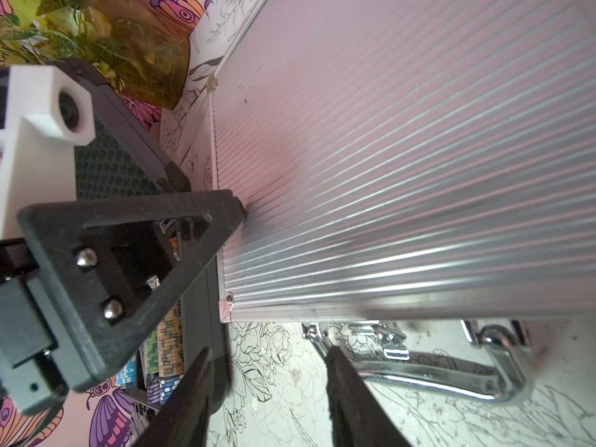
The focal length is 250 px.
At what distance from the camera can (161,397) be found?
0.812 ft

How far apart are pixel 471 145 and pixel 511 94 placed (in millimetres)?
16

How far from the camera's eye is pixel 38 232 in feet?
0.259

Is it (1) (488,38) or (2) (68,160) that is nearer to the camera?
(1) (488,38)

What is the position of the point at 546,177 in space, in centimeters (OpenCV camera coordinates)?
(6.6, -1.2, 7.6)

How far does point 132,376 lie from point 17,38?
0.497m

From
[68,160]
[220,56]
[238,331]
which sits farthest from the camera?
[220,56]

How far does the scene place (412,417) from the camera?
0.152 metres

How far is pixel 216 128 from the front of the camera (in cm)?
20.9

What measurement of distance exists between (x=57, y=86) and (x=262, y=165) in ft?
0.371

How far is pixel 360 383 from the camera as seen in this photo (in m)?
0.078

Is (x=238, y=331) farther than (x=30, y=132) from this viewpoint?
Yes

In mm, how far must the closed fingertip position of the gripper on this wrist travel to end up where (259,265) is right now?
67

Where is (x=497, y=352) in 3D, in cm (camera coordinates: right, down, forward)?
(7.6, 4.6, 10.8)

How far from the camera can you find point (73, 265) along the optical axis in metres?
0.084

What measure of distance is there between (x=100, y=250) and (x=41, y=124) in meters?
0.074

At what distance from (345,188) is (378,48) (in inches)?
2.28

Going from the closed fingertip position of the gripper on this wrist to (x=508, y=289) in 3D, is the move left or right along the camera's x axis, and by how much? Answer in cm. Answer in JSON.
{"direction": "right", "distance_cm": 7.0}

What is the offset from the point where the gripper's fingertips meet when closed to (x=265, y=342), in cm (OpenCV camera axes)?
(-2.2, 5.8, 14.8)

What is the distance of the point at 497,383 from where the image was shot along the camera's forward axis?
0.410 feet

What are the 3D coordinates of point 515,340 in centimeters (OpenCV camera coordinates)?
(7.9, 4.0, 10.3)

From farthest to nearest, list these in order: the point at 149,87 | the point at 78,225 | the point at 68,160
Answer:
the point at 149,87
the point at 68,160
the point at 78,225

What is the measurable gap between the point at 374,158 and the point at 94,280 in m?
0.122

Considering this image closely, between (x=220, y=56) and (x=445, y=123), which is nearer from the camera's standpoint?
(x=445, y=123)

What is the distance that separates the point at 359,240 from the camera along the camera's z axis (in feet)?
0.370

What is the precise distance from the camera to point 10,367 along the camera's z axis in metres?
0.078

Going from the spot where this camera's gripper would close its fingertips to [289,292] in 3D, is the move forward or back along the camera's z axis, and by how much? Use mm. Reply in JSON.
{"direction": "forward", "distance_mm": 40}
